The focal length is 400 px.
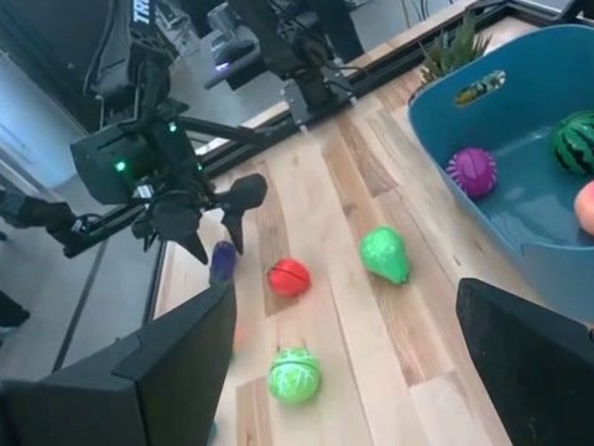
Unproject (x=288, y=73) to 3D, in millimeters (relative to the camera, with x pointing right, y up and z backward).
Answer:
(-14, 267, -722)

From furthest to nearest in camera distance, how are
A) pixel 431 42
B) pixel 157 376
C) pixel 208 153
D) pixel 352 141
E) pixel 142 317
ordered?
1. pixel 208 153
2. pixel 431 42
3. pixel 352 141
4. pixel 142 317
5. pixel 157 376

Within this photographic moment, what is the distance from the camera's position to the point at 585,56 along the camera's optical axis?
38.7 centimetres

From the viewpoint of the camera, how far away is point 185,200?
459 millimetres

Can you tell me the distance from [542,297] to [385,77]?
0.52 meters

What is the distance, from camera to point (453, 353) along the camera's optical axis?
0.34m

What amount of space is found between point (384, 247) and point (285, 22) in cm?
44.1

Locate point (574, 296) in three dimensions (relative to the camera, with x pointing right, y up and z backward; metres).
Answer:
(0.198, -0.052, -0.278)

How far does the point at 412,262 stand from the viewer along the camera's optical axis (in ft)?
1.42

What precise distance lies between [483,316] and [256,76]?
1078mm

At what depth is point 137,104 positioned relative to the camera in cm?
44.9

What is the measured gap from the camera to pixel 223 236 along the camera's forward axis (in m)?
0.65

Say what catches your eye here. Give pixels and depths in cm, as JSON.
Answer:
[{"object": "watermelon", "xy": [589, 140], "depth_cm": 36.9}]

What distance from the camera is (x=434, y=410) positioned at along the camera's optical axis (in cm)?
32.1

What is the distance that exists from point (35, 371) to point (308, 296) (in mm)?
2297

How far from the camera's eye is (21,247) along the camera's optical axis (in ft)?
11.63

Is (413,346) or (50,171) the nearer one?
(413,346)

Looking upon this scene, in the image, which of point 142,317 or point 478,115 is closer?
point 478,115
